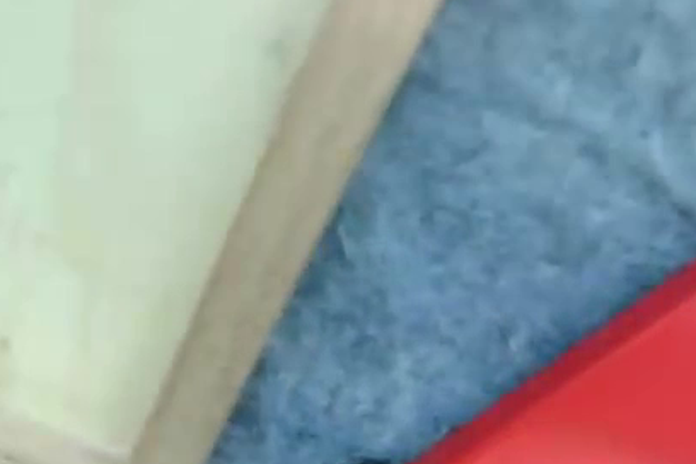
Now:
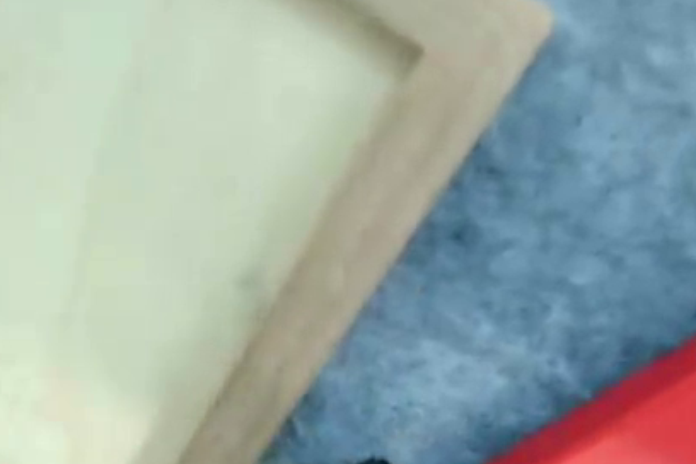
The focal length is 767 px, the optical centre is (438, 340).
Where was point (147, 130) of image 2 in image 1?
out of view
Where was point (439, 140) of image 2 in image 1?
out of view
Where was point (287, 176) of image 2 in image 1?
out of view
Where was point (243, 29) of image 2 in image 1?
out of view
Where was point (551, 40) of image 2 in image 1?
out of view
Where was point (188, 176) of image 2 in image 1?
out of view
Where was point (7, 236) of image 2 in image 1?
out of view
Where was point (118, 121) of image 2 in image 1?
out of view
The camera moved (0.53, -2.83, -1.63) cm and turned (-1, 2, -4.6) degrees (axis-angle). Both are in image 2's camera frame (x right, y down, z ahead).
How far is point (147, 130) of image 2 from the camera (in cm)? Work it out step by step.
In image 1: out of view, so can't triangulate
Depth: about 9.4 cm
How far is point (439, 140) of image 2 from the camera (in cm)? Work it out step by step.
In image 1: out of view, so can't triangulate
Depth: about 8.5 cm
